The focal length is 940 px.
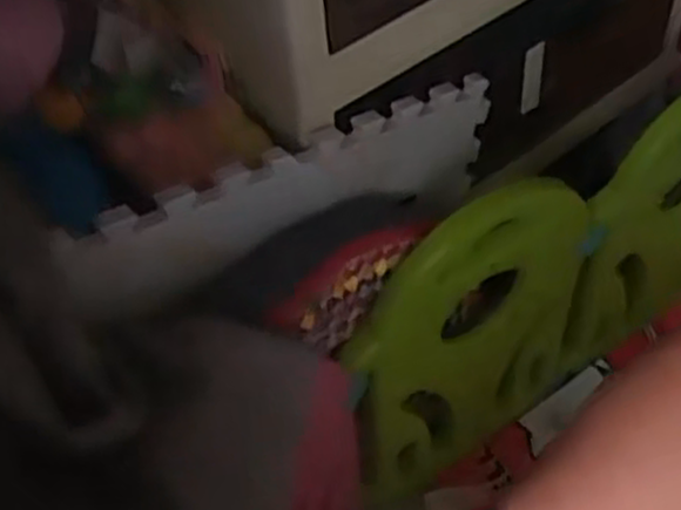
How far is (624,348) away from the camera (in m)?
1.607

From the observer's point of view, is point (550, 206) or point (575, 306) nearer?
point (550, 206)

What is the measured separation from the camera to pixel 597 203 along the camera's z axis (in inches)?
47.06

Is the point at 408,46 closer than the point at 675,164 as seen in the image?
Yes

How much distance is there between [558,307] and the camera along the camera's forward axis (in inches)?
52.06

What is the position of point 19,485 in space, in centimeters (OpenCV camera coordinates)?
(-25.3, 18.3, 80.0)

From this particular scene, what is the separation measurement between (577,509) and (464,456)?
1.134 m

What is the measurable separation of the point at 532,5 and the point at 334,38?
1.053ft

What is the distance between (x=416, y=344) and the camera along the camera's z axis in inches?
45.47

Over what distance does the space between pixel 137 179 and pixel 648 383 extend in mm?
685

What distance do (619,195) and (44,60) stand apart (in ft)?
2.358

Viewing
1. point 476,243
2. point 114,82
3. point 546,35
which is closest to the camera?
point 114,82

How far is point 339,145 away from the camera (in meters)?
0.995

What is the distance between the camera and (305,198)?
1001 mm

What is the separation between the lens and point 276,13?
2.911 ft

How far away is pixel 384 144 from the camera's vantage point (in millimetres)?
1050

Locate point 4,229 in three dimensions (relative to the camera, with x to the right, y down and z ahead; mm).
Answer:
(-252, -21, 745)

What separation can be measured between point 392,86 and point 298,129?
0.131 metres

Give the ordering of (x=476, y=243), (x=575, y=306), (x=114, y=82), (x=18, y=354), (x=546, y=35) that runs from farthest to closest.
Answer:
(x=575, y=306) → (x=546, y=35) → (x=476, y=243) → (x=114, y=82) → (x=18, y=354)

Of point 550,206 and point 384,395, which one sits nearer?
point 550,206

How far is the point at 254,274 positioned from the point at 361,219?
157 mm

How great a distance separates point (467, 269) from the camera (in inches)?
42.32

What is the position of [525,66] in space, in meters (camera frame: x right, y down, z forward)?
(0.242, -0.247, 1.195)
